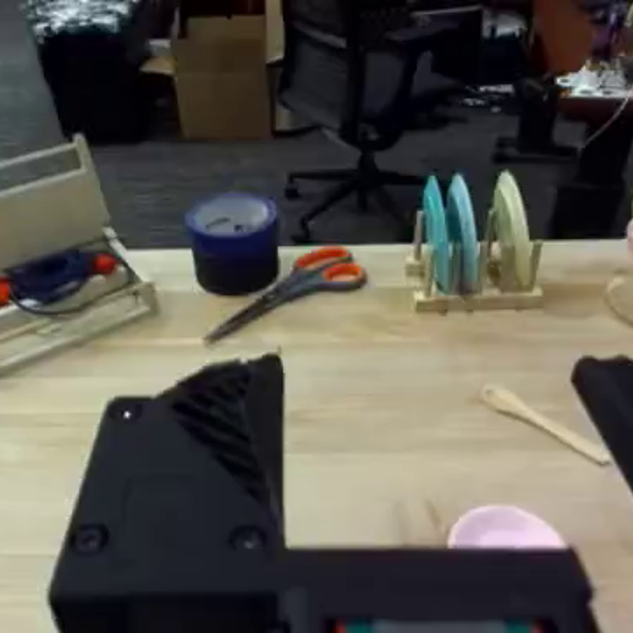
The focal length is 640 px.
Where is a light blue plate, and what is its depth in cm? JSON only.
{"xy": [459, 210], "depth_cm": 58.6}
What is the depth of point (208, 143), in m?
3.204
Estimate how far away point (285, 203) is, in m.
2.667
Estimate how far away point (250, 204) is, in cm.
69.7
